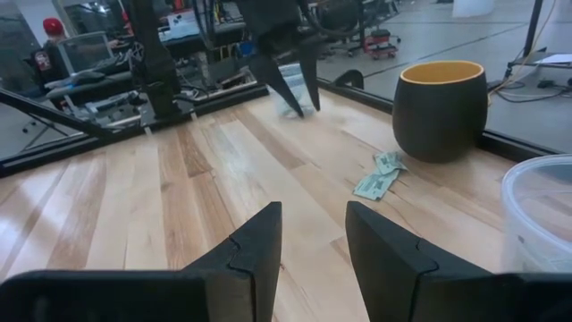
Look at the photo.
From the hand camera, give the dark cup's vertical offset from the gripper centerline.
0.4 inches up.
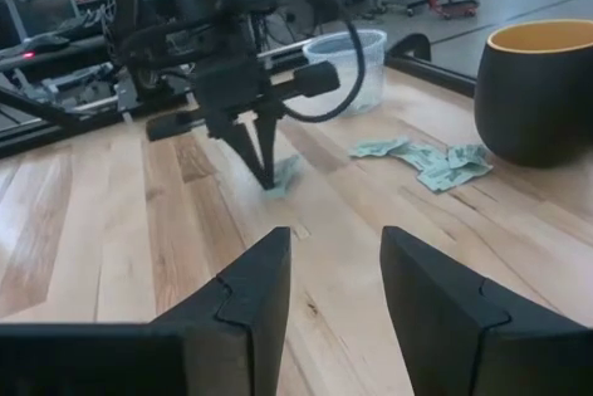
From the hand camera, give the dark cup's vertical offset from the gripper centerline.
0.3 inches up.
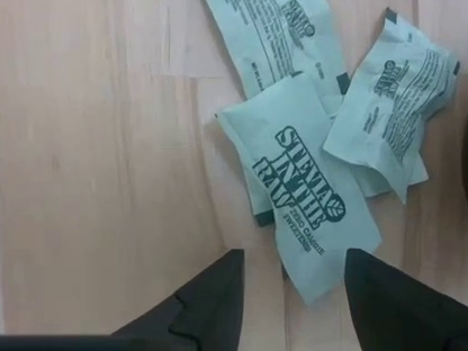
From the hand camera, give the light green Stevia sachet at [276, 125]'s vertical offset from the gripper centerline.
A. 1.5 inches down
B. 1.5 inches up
B. 1.5 inches up
